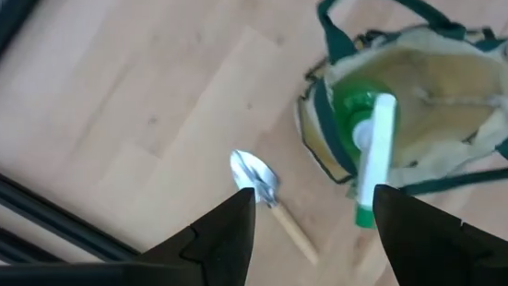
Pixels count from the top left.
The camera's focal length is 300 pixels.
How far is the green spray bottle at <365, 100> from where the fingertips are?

15.1 centimetres.

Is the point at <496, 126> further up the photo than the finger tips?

Yes.

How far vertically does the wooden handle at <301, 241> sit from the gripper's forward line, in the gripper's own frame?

Down: 19.5 centimetres.

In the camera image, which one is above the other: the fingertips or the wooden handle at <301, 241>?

The fingertips.

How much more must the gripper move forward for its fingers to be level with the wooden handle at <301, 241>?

22.4 centimetres.

